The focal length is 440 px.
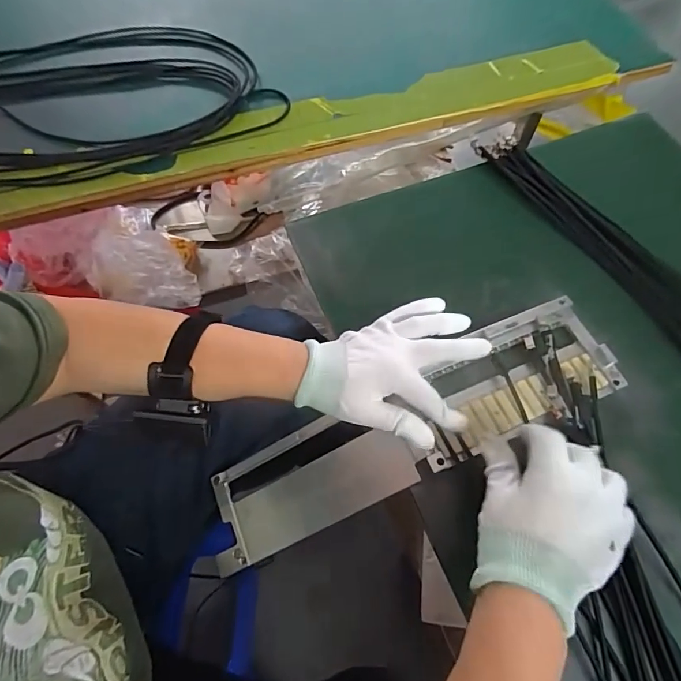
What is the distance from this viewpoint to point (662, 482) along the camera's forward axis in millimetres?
369

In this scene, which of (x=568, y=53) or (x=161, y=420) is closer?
(x=161, y=420)

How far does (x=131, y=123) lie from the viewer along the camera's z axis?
1.910 feet

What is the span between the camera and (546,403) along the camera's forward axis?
384 mm

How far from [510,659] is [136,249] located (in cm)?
75.9

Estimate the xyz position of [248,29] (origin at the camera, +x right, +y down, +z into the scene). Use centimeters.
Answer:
(-13.9, -47.0, 66.2)

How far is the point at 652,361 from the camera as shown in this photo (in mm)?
415

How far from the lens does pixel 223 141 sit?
1.711 feet

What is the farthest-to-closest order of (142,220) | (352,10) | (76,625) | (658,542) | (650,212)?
(142,220), (352,10), (650,212), (658,542), (76,625)

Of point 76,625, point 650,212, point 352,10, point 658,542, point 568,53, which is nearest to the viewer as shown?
point 76,625

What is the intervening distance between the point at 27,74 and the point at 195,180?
0.305 m

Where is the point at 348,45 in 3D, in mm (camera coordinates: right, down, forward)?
(12, -467, 696)

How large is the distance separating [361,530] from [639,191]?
2.751 feet

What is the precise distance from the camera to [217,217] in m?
0.914

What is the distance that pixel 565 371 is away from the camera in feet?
1.309

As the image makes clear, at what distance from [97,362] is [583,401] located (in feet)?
1.349

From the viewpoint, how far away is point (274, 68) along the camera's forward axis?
2.266ft

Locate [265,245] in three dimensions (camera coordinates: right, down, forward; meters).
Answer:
(-0.151, -0.190, 0.877)

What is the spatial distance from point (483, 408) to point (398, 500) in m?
0.704

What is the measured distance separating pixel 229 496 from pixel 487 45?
0.746m

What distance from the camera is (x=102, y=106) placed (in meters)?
0.569

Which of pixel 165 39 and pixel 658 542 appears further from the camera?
pixel 165 39

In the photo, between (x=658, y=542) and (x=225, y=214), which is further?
(x=225, y=214)
